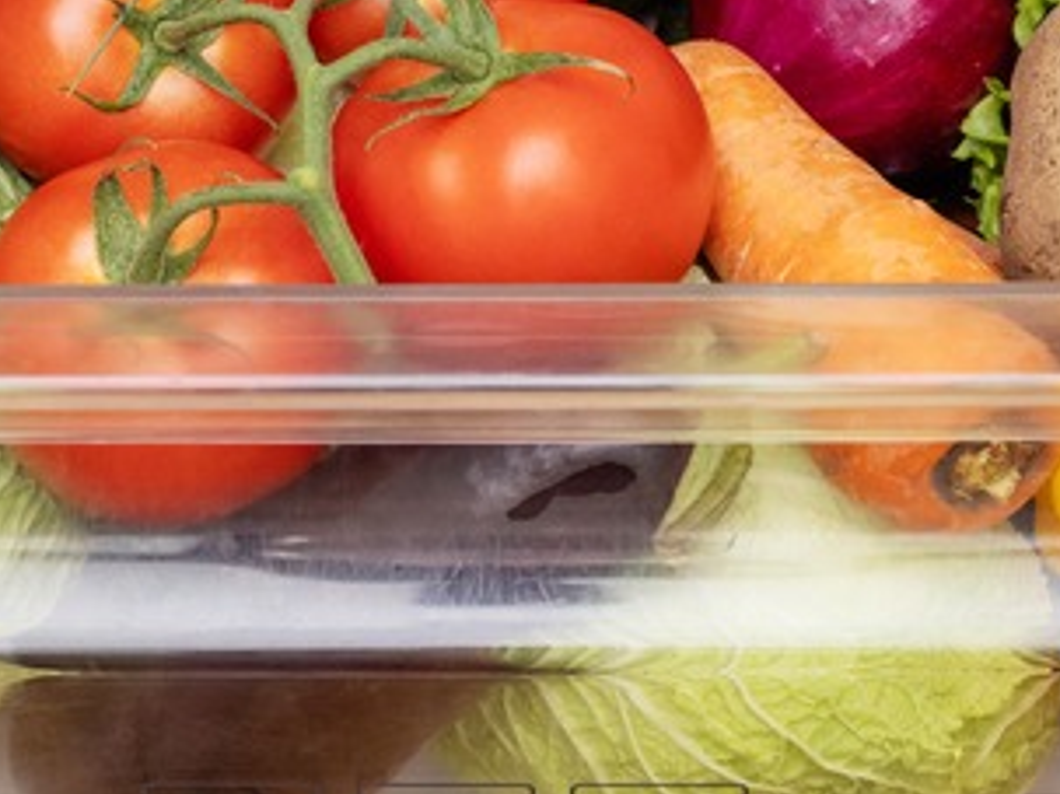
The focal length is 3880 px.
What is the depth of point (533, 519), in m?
0.694
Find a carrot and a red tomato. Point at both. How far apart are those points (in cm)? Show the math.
Carrot: pixel (865, 243), depth ~ 78.7 cm
Red tomato: pixel (536, 166), depth ~ 73.8 cm
Difference across the image ~ 7.0 cm
Depth difference = 78.7 - 73.8 = 4.9 cm
Total distance = sqrt(difference across the image**2 + depth difference**2) = sqrt(7.0**2 + 4.9**2) = 8.5 cm
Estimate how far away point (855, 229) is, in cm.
79.0
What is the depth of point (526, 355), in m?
0.679
